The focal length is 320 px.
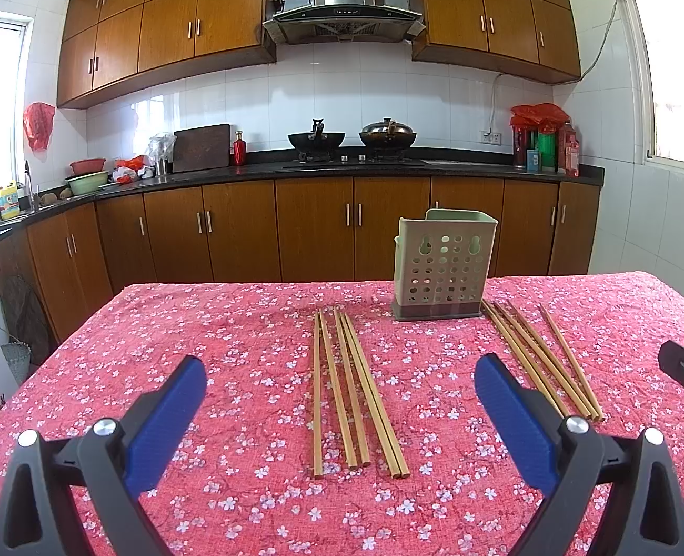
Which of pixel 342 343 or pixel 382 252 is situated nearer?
pixel 342 343

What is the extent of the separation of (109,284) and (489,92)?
2850 mm

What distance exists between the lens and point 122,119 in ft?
6.007

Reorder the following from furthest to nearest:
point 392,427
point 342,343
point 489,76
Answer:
point 489,76, point 342,343, point 392,427

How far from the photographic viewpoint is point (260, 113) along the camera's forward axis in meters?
1.879

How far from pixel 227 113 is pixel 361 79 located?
917 millimetres

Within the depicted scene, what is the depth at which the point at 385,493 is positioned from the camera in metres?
0.203

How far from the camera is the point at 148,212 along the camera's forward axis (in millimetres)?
1529

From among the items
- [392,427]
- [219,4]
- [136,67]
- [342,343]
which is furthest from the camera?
[136,67]

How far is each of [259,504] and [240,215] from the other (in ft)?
4.960

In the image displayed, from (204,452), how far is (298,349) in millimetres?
178

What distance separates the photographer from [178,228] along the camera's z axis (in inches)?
61.71

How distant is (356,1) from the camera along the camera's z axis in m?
1.342

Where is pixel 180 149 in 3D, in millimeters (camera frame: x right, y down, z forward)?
(-1098, -863, 1879)

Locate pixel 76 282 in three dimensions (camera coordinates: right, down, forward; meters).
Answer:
(-1.471, 0.037, 1.342)

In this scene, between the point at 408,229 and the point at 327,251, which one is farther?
the point at 327,251

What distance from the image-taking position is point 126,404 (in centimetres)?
26.9

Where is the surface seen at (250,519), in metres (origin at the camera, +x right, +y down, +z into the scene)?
(-0.065, 0.174, 0.177)

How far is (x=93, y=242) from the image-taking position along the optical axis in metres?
1.502

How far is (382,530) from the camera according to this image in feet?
0.568

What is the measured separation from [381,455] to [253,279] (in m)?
1.551

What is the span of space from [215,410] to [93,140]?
276.3cm

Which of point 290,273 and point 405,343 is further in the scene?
point 290,273
